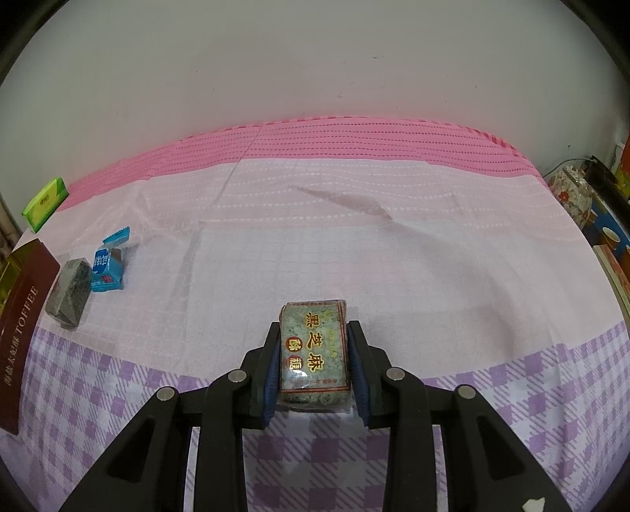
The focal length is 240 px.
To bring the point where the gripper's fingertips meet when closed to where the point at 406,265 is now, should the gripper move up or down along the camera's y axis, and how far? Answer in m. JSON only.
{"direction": "up", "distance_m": 0.038}

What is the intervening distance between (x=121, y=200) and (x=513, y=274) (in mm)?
437

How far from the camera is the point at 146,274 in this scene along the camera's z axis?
0.16 metres

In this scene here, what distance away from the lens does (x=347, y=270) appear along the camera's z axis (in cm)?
15.1

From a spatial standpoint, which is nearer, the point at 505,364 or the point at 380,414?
the point at 380,414

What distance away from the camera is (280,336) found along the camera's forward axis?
0.10m

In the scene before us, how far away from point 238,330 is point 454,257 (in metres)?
0.15

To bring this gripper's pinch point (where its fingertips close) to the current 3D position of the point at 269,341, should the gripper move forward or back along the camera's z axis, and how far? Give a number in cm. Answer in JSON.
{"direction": "back", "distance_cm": 3.2}

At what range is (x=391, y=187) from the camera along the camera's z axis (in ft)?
0.69

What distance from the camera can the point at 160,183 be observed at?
254 millimetres

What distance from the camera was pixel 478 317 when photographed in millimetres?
123

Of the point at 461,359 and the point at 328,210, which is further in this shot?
the point at 328,210

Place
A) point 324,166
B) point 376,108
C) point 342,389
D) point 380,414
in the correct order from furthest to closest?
1. point 376,108
2. point 324,166
3. point 342,389
4. point 380,414

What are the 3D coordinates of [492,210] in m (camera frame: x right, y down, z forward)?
(0.181, -0.058, 0.192)

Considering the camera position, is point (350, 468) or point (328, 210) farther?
point (328, 210)

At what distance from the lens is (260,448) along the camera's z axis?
0.09 meters

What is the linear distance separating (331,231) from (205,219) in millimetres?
109

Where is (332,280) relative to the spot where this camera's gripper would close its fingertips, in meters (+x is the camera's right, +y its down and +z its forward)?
(0.010, -0.029, 0.017)

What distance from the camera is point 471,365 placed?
0.11 meters

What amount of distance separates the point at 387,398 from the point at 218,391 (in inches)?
2.18

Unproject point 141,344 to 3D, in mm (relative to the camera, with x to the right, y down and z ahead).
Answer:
(-108, 48, 120)

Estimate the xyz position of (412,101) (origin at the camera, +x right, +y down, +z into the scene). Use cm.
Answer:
(16.5, -28.0, 31.3)

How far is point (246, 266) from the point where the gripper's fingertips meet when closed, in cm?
6.5

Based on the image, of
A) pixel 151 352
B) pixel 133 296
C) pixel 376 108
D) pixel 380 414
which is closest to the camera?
pixel 380 414

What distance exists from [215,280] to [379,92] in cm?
37.4

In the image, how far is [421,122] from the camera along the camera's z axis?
31.9 centimetres
